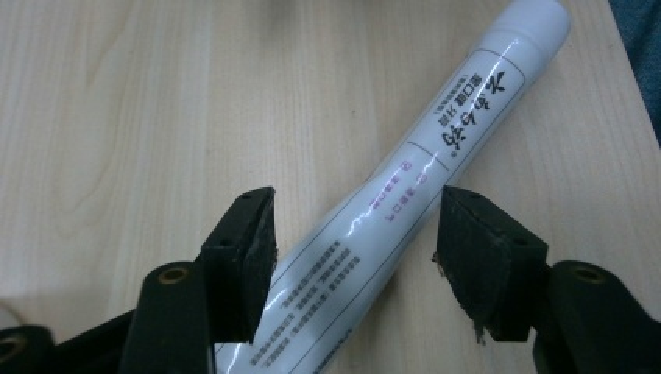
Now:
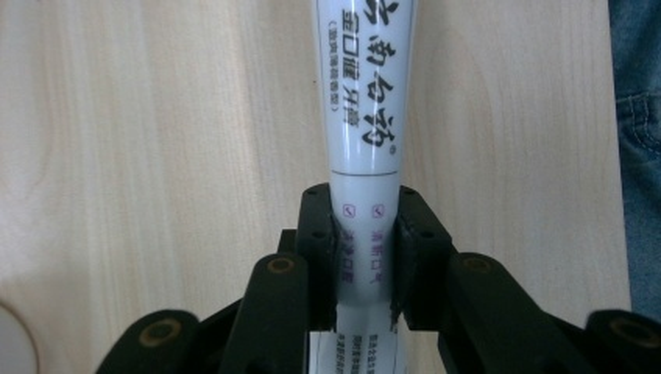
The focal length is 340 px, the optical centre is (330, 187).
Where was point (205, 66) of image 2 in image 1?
[256, 99]
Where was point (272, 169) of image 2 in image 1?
[308, 187]
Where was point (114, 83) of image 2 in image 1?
[176, 112]
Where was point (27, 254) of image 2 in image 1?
[58, 264]
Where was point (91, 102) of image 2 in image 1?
[152, 126]
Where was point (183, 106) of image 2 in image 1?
[232, 131]
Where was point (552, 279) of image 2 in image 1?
hidden
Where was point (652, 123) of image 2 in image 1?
out of view
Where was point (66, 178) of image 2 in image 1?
[114, 192]
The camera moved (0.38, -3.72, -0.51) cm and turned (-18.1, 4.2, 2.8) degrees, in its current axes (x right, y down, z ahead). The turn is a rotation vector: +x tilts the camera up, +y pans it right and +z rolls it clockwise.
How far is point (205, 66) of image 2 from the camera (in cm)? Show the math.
Same point in image 1: (256, 99)
Lens distortion: small
Corrected for the turn = (256, 99) rotated by (18.1, -4.2, -2.8) degrees = (208, -29)
Disparity in y = -29 − 66 = -95 px
Pixels from centre = -29 − 187 = -216 px
Depth = (focal length × move down − pixels from centre × move ahead) ÷ disparity = (340 × (-3.72) − (-216) × (-0.51)) ÷ (-95) = (-1264.8 − 110.16) ÷ (-95) = -1374.96 ÷ (-95) = 14.5 cm
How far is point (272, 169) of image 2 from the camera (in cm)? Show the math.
Same point in image 1: (308, 187)
Lens distortion: small
Corrected for the turn = (308, 187) rotated by (18.1, -4.2, -2.8) degrees = (278, 77)
Disparity in y = 77 − 169 = -92 px
Pixels from centre = 77 − 187 = -110 px
Depth = (focal length × move down − pixels from centre × move ahead) ÷ disparity = (340 × (-3.72) − (-110) × (-0.51)) ÷ (-92) = (-1264.8 − 56.1) ÷ (-92) = -1320.9 ÷ (-92) = 14.4 cm
